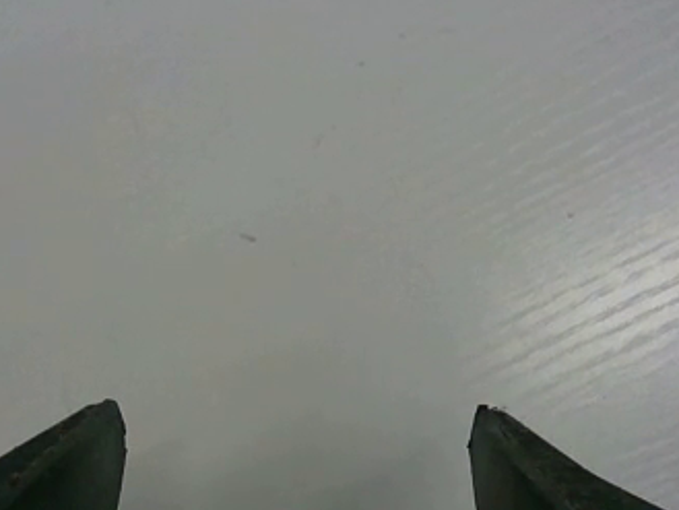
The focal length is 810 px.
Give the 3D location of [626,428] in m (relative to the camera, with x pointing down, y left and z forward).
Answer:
(0.044, -0.073, 0.204)

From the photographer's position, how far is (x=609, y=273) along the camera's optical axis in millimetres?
213

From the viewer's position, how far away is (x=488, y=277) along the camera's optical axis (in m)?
0.216

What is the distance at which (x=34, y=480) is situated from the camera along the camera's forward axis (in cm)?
10.4

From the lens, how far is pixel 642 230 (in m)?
0.214

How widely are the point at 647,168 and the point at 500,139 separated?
0.129 feet

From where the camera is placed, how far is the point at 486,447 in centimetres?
13.8

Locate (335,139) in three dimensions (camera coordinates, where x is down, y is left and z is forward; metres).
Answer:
(-0.032, 0.001, 0.230)

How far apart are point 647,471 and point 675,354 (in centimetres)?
3.1

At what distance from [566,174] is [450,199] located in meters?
0.031

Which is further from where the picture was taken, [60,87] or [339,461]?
[60,87]

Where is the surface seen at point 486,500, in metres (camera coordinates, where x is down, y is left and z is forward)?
(0.042, -0.025, 0.135)

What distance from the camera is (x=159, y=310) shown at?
0.226 m

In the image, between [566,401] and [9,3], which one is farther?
[9,3]

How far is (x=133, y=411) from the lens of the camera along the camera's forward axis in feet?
0.727

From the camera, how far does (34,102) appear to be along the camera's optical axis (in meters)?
0.245

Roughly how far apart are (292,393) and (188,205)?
0.201ft

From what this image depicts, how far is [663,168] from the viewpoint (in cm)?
21.6

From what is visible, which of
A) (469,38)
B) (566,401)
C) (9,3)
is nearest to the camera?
(566,401)

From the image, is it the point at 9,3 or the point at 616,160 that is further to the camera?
the point at 9,3

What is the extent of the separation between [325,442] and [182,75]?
114 mm

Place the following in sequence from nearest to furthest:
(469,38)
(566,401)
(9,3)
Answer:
(566,401) < (469,38) < (9,3)

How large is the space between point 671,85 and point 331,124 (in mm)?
92
